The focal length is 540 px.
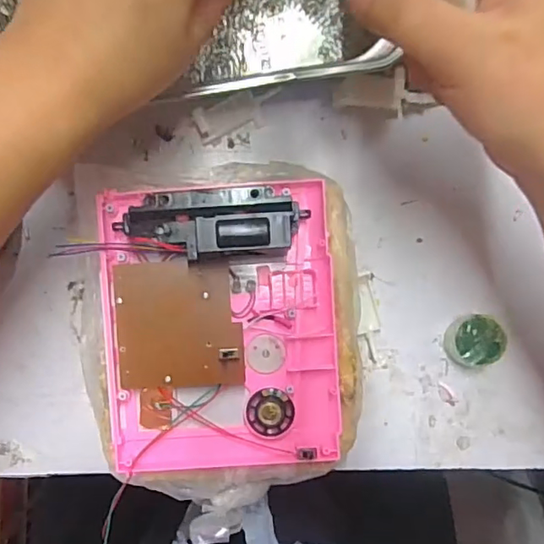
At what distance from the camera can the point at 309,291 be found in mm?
328

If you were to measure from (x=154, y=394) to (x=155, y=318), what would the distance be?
0.150ft

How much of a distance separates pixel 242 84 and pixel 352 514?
1.351 feet

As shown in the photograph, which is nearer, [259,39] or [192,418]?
[192,418]

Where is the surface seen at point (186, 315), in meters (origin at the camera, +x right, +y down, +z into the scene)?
(-0.052, 0.028, 0.313)

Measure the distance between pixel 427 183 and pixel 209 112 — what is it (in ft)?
0.48

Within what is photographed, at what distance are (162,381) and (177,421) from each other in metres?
0.03

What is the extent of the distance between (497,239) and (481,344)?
0.231 ft

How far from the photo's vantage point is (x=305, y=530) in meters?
0.54

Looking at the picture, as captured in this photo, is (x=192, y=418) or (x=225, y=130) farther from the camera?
(x=225, y=130)

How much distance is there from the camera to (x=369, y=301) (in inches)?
14.14

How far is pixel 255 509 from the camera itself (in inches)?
14.11

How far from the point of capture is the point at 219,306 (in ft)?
1.04

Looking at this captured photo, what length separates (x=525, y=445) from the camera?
1.188 feet

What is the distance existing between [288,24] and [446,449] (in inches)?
11.39

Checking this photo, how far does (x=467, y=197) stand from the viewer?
1.214 ft

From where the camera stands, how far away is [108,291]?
0.31 metres

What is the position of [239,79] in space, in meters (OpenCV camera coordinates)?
(-0.023, -0.115, 0.357)

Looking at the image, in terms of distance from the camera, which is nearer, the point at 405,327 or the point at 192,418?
the point at 192,418

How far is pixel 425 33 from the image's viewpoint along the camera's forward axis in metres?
0.24

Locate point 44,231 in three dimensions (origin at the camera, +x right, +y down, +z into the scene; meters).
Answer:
(-0.150, -0.024, 0.348)
